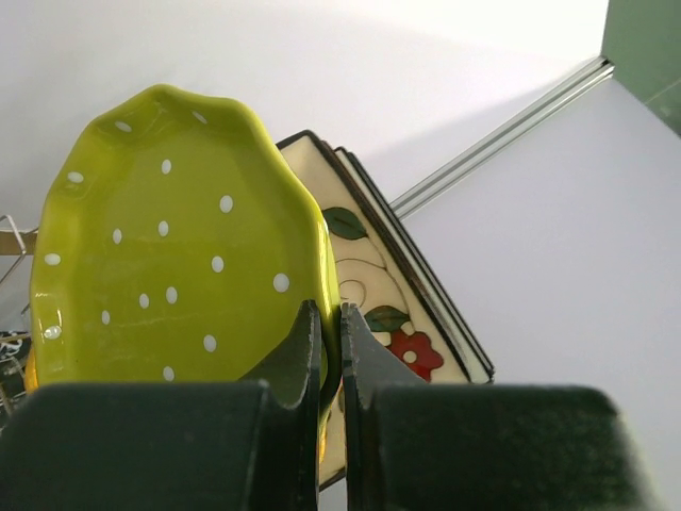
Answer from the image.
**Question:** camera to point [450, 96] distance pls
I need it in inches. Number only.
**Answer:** 23.5

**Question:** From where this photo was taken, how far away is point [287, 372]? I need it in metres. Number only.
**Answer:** 0.084

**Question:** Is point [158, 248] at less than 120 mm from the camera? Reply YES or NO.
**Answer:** NO.

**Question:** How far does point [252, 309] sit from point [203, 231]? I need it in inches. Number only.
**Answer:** 1.8

